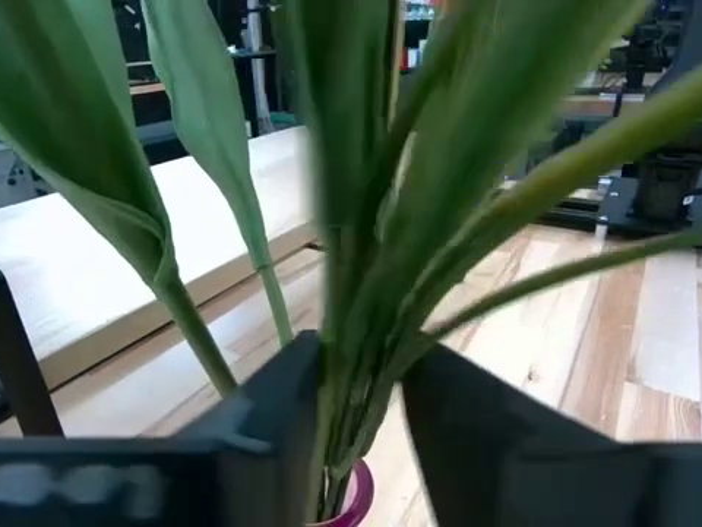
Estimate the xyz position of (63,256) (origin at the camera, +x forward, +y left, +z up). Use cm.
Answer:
(21.3, 13.5, 0.3)

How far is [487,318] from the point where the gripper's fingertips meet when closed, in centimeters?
34.7

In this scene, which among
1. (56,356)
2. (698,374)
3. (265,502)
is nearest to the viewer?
(265,502)

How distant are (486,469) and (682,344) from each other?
0.409 m

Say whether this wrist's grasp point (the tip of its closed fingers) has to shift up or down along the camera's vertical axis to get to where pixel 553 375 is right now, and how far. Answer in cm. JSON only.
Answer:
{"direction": "down", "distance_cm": 6.3}

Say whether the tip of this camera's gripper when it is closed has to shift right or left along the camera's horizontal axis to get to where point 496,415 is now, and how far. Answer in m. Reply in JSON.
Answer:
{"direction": "right", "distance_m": 0.017}

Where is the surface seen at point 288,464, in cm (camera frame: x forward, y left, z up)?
(6.1, 0.8, -2.6)

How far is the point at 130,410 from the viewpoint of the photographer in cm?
33.0

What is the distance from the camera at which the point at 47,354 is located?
14.4cm

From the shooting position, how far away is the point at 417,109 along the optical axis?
0.082 metres

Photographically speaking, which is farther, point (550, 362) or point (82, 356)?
point (550, 362)

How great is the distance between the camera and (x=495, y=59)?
0.072 meters

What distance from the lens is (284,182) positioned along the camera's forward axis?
0.323 meters

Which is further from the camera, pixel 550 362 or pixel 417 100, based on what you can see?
pixel 550 362

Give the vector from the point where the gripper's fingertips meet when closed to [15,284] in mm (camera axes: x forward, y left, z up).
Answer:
(78, 144, 11)

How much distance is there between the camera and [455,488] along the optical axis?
0.076 meters

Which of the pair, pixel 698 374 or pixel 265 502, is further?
pixel 698 374

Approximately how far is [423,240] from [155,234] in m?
0.059

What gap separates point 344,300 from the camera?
95mm

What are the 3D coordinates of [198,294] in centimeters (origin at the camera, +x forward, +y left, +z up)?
(19.5, 6.4, -1.3)

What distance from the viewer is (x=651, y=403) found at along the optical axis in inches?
13.03

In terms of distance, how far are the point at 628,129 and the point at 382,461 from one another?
259 mm

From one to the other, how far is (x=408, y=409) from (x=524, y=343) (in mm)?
330

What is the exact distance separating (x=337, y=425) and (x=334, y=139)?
0.065 meters

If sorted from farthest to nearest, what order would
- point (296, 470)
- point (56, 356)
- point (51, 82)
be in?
point (56, 356) → point (51, 82) → point (296, 470)

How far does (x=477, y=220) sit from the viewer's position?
0.276 feet

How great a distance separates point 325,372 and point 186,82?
0.081 m
